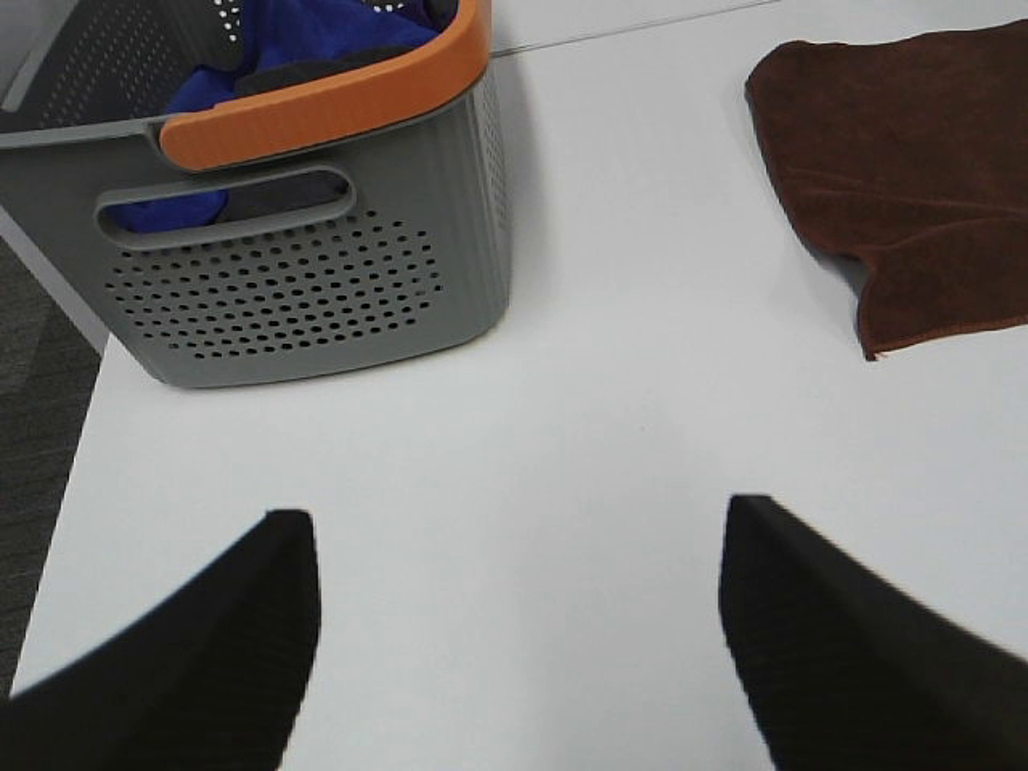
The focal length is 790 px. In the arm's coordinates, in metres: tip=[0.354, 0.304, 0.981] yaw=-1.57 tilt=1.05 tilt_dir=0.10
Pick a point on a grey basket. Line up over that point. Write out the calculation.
Grey basket: at (394, 272)
Going straight down, the gripper lands: below the picture
Gap right in the picture ~ -0.087 m
Gap up in the picture ~ 0.243 m
Picture right, in the arm's axes = (cos(yaw), sin(yaw)) = (cos(-1.57), sin(-1.57)) = (0.001, -1.000)
Picture up, in the arm's axes = (-sin(yaw), cos(yaw)) = (1.000, 0.001)
Move = gap right * picture right + gap up * picture up = -0.087 * (0.001, -1.000) + 0.243 * (1.000, 0.001) = (0.243, 0.087) m
Goal = tip + move = (0.354, 0.304) + (0.243, 0.087) = (0.597, 0.391) m
Distance to move = sqrt(0.243**2 + 0.087**2) = 0.258 m
Lined up before moving (within 0.02 m)? 0.258 >= 0.02, so no
